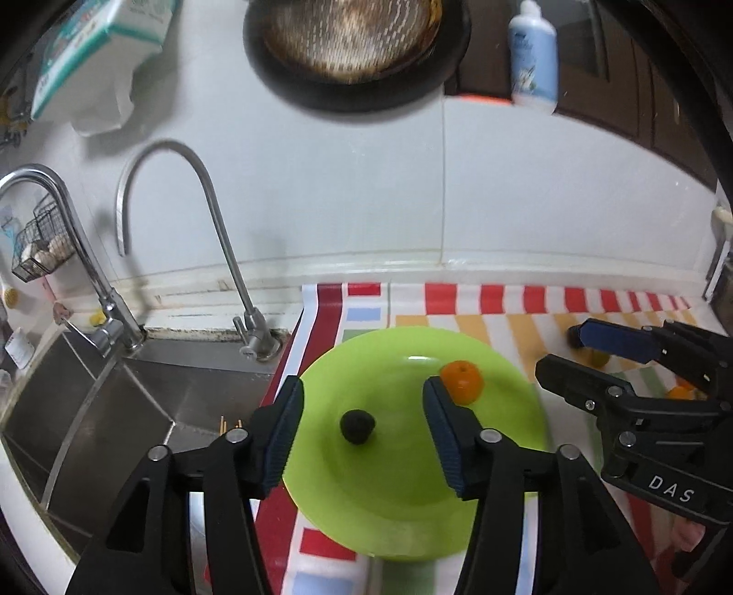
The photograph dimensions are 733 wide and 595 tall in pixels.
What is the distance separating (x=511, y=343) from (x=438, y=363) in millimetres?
97

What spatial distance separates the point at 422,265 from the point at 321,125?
206 mm

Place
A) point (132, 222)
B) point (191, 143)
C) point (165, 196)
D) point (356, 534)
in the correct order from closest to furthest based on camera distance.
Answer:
point (356, 534) → point (191, 143) → point (165, 196) → point (132, 222)

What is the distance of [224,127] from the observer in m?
0.25

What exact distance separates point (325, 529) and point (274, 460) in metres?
0.12

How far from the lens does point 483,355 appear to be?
0.26 metres

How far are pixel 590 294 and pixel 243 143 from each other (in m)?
0.51

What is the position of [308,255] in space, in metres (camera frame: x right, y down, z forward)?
(-0.072, -0.072, 0.356)

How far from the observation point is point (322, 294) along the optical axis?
0.36 metres

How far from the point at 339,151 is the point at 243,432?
0.29 m

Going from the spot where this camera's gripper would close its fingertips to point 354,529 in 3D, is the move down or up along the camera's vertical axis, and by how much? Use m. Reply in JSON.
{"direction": "down", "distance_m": 0.112}

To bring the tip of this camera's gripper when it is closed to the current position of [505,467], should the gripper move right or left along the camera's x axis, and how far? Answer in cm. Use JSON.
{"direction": "right", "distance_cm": 3.9}

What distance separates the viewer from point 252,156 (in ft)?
0.90

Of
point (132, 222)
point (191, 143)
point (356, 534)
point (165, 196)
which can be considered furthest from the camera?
point (132, 222)

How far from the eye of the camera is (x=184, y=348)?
1.149 ft

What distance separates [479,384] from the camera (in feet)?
0.71

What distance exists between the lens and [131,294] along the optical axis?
0.41 meters

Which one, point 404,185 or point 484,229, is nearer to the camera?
point 404,185

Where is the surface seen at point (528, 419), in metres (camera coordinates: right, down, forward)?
(0.138, 0.091, 0.194)

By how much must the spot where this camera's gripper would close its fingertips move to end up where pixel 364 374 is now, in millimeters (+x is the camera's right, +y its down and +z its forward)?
(1, 25, 133)

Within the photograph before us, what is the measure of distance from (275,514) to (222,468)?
0.521 ft

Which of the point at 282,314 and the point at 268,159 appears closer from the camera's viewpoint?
the point at 268,159

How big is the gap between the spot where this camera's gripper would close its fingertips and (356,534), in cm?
11.4

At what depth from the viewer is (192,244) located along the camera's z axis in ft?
1.16

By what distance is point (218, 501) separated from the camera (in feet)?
0.16

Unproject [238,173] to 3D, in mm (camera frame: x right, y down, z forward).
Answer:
(-151, -166, 287)

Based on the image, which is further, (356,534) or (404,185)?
(404,185)
